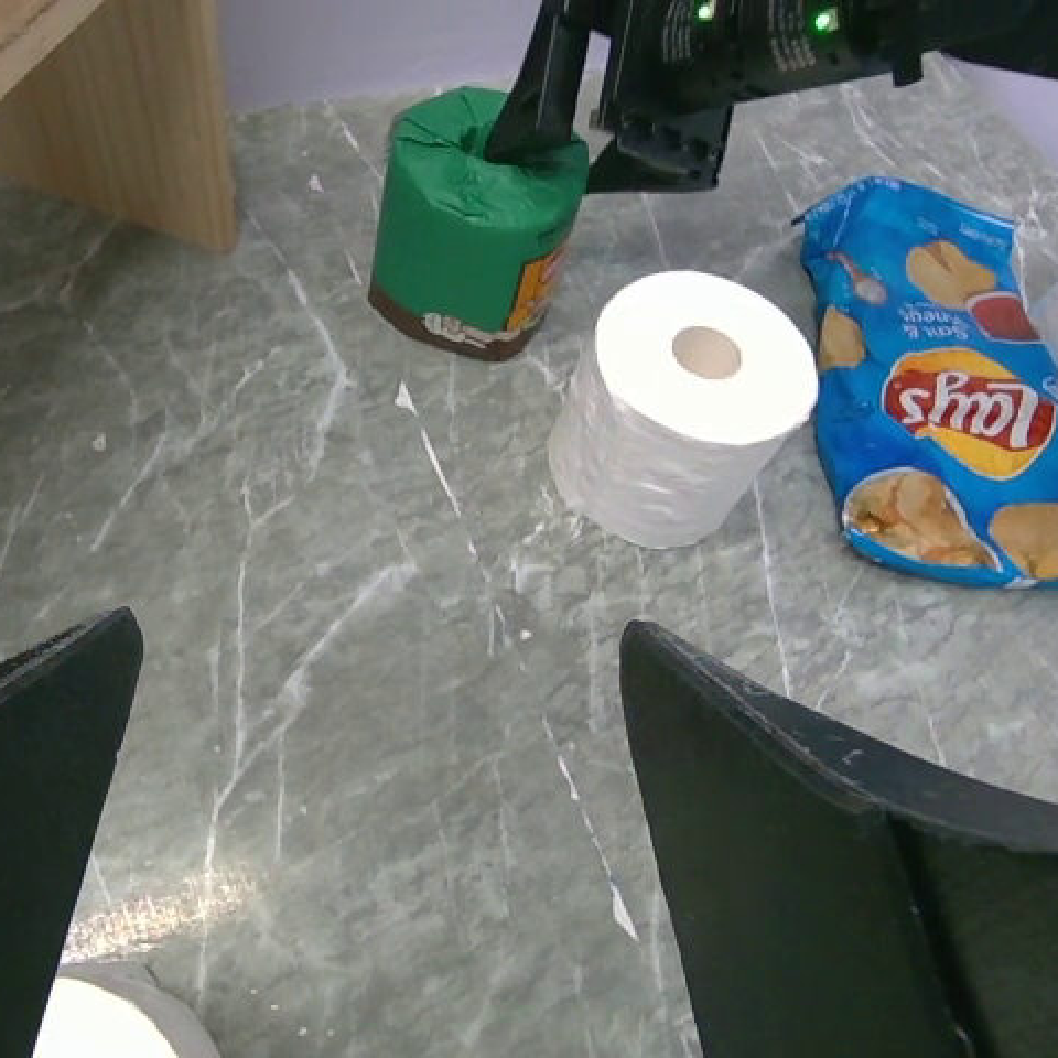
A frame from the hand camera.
Q: Which way does the green-wrapped paper towel roll located at [472, 232] slide in the picture if it's pulled toward the white roll located at [693, 384], right or left?
A: Right
Q: In a copy of this image mirrored top-to-bottom, is the green-wrapped paper towel roll located at [472, 232] to the left or right of the white roll located at [693, 384]?
A: Left
